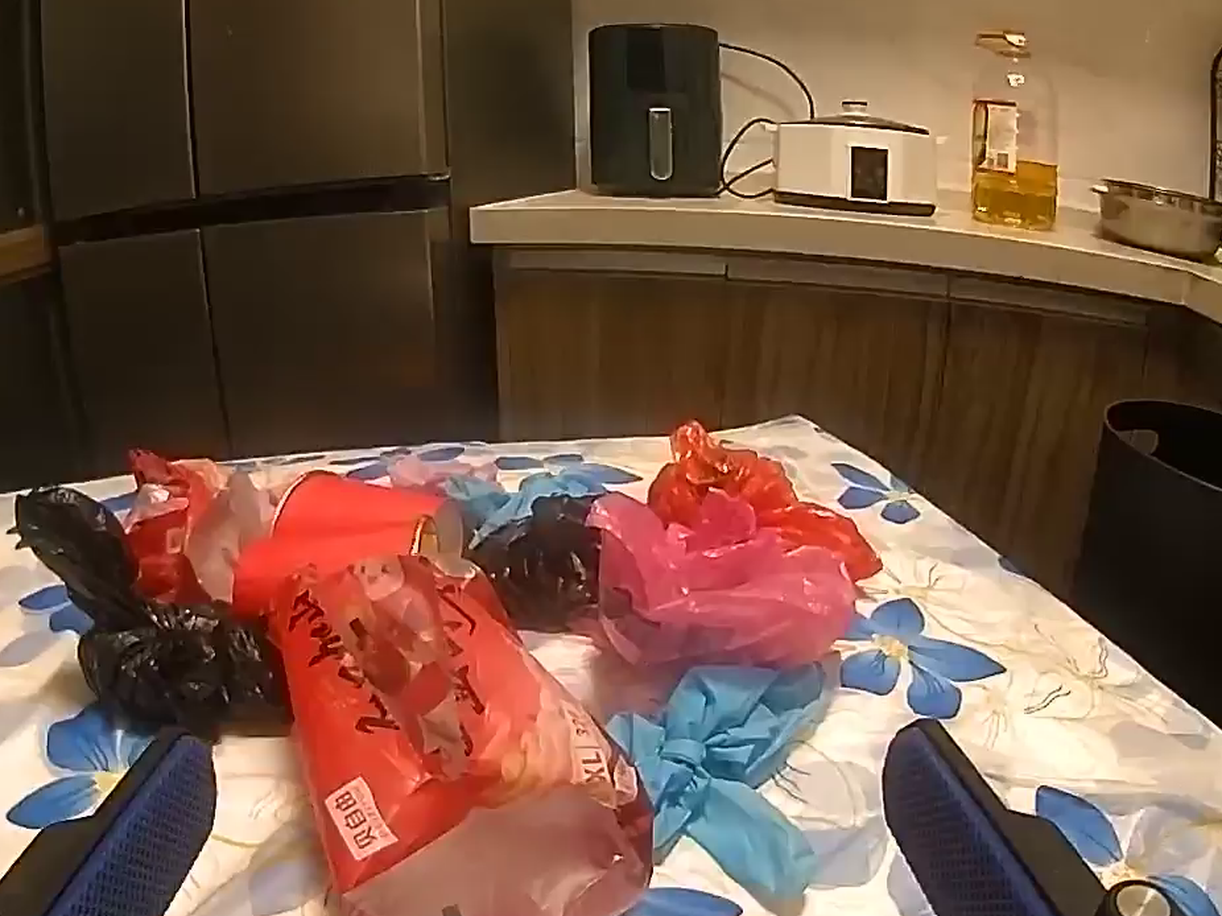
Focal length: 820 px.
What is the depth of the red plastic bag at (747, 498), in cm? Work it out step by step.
True size ≈ 12.1 cm
Opposite edges: (667, 466), (872, 549)
Apparent size = √((872 − 667)² + (549 − 466)²) = 221 px
Depth = focal length × true size ÷ apparent size = 820 × 12.1 ÷ 221 = 44.9 cm
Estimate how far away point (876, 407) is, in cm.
101.5
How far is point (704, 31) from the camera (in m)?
1.194
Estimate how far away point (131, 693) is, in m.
0.302
